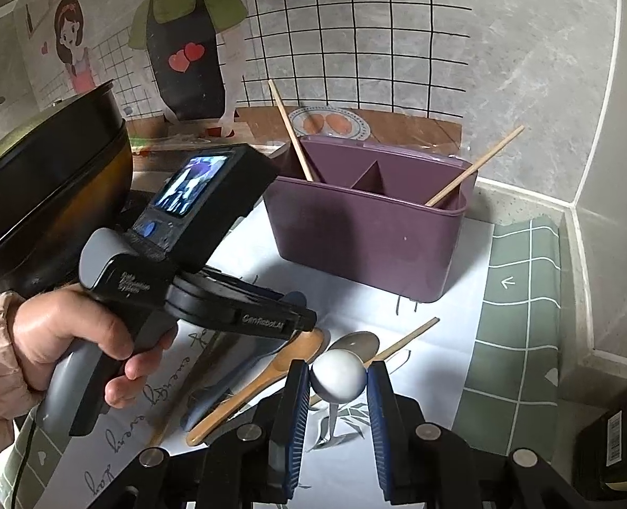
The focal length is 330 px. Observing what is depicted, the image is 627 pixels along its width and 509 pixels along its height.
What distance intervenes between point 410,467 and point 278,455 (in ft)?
0.102

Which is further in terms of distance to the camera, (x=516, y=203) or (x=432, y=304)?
(x=516, y=203)

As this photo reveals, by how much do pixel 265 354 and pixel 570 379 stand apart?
250mm

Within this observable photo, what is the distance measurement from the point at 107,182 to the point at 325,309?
10.25 inches

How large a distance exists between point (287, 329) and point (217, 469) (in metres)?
0.132

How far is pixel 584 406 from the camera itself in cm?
17.7

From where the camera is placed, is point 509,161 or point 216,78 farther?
point 216,78

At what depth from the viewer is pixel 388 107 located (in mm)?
331

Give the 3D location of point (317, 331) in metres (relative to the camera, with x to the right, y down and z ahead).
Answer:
(0.003, 0.064, 0.263)

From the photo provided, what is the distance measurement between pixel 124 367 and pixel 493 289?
1.030 ft

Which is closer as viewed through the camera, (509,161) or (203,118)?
(509,161)

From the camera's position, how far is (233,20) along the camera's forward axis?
12.88 inches

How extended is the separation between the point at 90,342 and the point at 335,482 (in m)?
0.180

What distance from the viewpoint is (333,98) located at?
355 millimetres

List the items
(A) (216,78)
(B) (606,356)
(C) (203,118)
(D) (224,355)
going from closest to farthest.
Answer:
(B) (606,356), (D) (224,355), (A) (216,78), (C) (203,118)

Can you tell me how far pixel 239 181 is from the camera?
6.52 inches

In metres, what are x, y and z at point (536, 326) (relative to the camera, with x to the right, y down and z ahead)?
(0.190, 0.057, 0.225)

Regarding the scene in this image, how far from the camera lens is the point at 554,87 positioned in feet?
0.716

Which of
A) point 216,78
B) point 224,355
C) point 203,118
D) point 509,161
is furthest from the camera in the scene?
point 203,118

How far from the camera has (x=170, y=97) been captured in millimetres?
466

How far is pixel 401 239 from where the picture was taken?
0.813 ft

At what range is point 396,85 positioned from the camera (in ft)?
1.011

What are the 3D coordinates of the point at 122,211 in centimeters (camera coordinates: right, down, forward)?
(-25.9, -6.3, 38.3)
